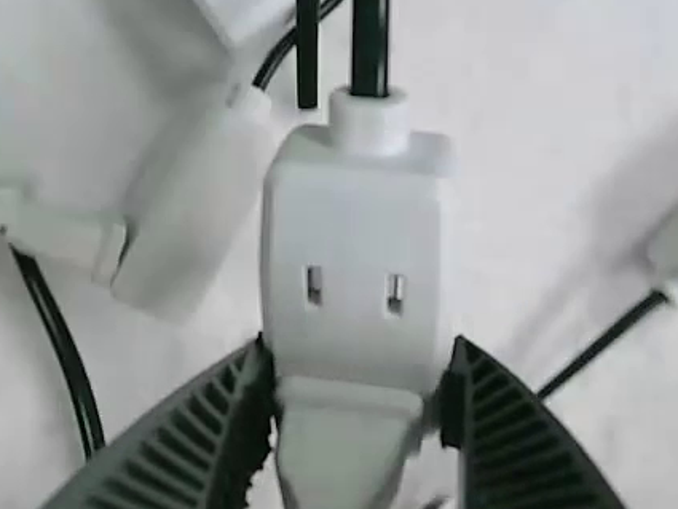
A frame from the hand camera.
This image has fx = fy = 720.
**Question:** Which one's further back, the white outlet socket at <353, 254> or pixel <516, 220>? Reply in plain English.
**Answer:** Pixel <516, 220>, I'd say.

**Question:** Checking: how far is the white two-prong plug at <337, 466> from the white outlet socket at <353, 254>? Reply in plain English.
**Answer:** 3.1 centimeters

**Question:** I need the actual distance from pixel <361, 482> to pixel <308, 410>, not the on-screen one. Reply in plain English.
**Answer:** Estimated: 1.3 centimeters.

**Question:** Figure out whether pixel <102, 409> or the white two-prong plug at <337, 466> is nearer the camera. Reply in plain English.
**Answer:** That would be the white two-prong plug at <337, 466>.

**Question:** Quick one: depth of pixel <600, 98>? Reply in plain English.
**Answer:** Somewhere near 19.8 centimeters.

